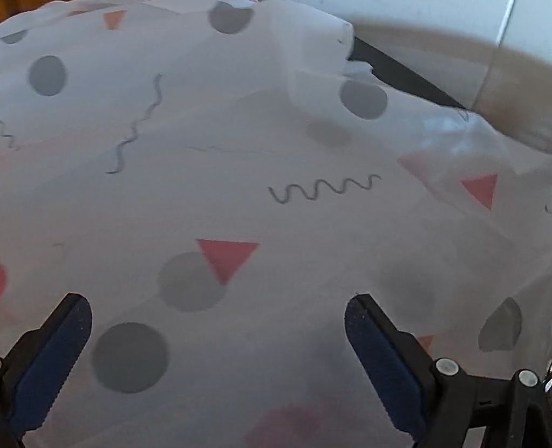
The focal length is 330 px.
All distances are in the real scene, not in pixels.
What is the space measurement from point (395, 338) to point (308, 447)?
2.10 inches

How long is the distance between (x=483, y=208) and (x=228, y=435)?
188mm

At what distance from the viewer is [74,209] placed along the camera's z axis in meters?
0.146

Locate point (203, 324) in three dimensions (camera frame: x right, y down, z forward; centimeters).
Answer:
(-2.7, 4.0, 12.5)

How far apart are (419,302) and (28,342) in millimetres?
154

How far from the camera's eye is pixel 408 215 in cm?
17.7

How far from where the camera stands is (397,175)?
0.197m

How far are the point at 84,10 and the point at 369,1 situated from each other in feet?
1.199

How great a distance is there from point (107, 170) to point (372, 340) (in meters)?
0.155

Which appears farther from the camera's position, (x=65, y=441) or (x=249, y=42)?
(x=249, y=42)

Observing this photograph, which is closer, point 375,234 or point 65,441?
point 65,441

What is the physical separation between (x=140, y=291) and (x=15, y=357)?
0.226 feet

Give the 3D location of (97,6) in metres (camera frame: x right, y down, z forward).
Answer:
(-0.193, -0.248, 0.276)

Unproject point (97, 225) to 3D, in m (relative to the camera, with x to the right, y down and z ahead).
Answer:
(-0.085, 0.002, 0.143)

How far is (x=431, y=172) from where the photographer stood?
20.0cm

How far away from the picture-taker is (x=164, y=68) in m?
0.194

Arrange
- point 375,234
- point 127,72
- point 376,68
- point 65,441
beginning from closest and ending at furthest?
1. point 65,441
2. point 375,234
3. point 127,72
4. point 376,68

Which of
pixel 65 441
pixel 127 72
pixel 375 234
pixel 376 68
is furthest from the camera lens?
pixel 376 68

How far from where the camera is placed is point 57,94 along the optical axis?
0.180 m

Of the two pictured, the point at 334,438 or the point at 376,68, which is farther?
the point at 376,68

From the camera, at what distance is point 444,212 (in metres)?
0.182

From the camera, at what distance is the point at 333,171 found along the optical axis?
7.51 inches

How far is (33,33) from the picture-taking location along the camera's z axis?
8.27 inches
